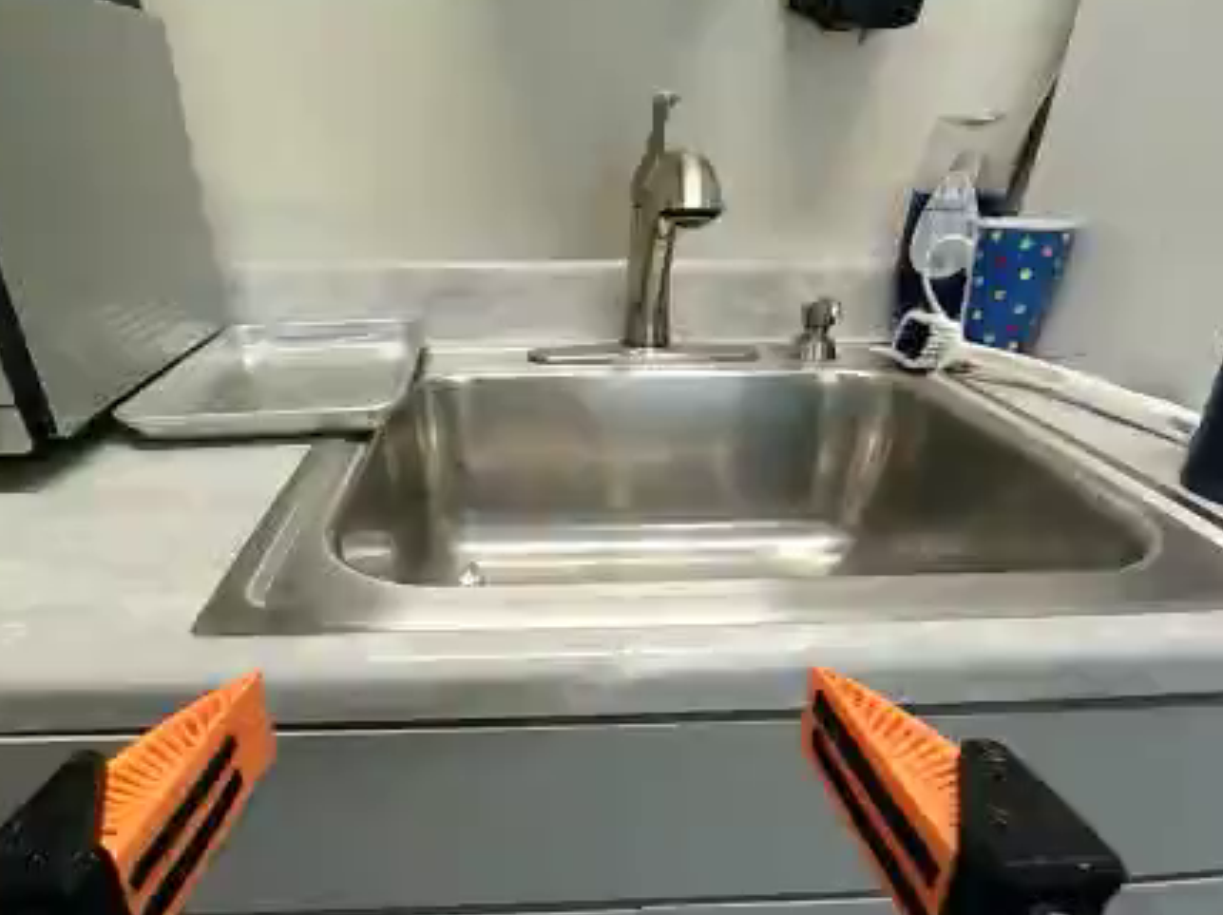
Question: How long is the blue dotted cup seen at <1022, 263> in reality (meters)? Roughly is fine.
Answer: Approximately 0.12 meters.

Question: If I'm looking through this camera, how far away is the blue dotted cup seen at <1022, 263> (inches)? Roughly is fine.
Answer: Looks like 26 inches.

